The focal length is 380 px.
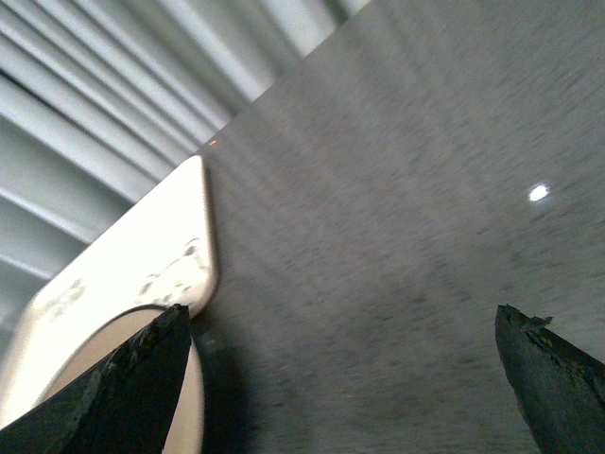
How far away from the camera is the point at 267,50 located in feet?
1.669

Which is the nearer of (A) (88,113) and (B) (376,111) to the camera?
(B) (376,111)

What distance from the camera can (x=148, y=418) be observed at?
79 millimetres

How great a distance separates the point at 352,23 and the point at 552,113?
0.326 m

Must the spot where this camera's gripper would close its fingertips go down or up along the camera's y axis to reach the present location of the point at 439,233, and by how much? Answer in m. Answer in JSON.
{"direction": "up", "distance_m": 0.022}

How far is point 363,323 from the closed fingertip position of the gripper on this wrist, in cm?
13.3

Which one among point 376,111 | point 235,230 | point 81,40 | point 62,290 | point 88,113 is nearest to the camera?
point 376,111

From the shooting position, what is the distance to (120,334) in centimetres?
29.4

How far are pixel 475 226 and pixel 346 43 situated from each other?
1.068 ft

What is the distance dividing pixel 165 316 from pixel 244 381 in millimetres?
183

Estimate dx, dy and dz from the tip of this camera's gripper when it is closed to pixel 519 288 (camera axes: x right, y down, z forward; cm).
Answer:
(9.9, 0.5, 8.4)

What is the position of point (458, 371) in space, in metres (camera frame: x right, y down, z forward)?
(0.075, 0.067, 0.179)

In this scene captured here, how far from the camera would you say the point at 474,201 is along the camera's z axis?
0.227m

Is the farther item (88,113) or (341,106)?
(88,113)

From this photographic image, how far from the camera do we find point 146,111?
498mm

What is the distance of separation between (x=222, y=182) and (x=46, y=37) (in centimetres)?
25.2

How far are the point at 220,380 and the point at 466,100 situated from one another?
27.1 cm

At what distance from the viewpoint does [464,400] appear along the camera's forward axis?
0.171 m

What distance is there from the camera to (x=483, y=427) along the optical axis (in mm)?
161

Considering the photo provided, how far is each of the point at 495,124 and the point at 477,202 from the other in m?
0.064

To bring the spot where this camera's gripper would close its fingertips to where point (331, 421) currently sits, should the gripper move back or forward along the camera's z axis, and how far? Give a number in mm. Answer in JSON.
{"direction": "forward", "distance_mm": 103}

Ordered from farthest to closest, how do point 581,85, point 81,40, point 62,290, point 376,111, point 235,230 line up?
point 62,290 → point 81,40 → point 235,230 → point 376,111 → point 581,85

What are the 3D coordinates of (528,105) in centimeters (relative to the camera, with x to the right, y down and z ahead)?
(14.6, -8.2, 24.1)

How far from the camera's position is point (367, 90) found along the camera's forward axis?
1.199 ft

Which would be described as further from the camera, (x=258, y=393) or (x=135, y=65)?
(x=135, y=65)

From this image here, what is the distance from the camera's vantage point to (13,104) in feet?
1.547

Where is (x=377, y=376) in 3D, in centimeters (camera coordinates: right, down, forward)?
(4.0, 7.8, 20.2)
